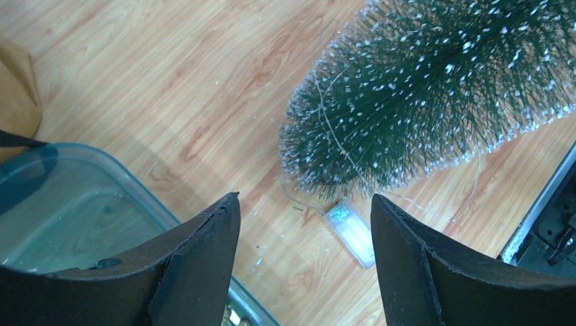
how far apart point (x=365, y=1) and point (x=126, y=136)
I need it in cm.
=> 35.9 cm
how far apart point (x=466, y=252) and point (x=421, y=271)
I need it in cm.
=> 1.4 cm
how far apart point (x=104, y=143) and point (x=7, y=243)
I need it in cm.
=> 14.5 cm
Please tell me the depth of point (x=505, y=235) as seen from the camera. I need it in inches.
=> 15.2 in
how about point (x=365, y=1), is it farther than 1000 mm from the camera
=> no
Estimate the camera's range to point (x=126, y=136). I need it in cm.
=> 41.1 cm
